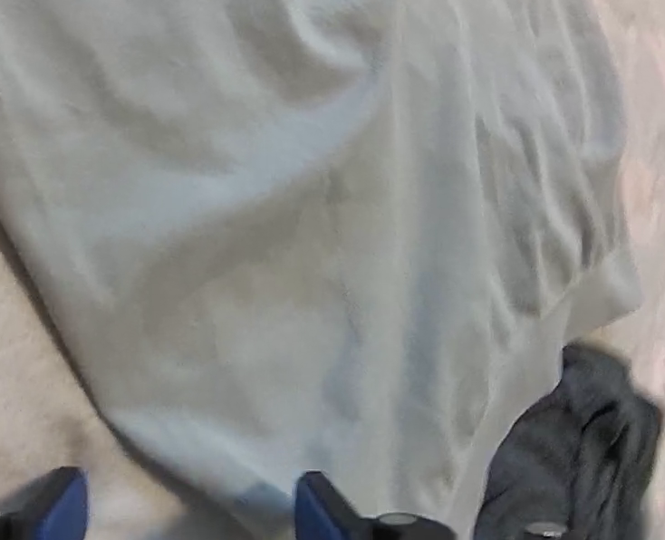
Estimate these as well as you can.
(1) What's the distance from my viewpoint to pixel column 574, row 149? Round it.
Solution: Roughly 0.34m
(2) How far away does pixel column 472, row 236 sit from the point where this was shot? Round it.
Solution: Roughly 0.26m
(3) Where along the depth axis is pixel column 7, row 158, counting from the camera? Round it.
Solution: Roughly 0.13m
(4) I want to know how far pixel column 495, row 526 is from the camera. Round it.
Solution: Roughly 0.26m
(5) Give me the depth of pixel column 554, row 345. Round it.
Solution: Roughly 0.30m
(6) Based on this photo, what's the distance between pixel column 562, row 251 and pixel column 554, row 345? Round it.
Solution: Roughly 0.04m
